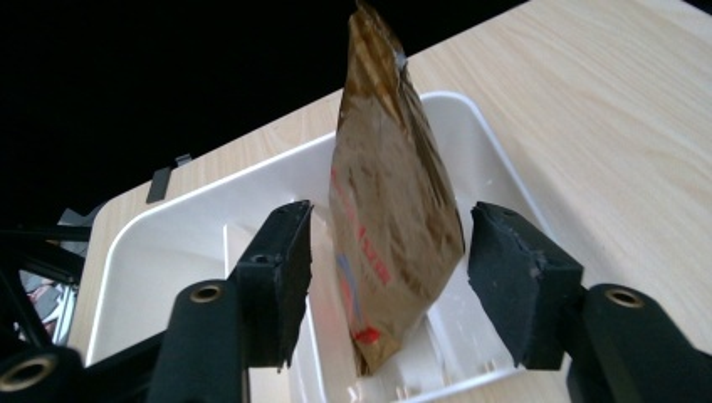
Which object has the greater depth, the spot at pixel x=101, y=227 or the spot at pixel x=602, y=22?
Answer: spot at pixel x=101, y=227
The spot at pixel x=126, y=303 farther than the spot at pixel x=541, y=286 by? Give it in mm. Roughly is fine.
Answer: 150
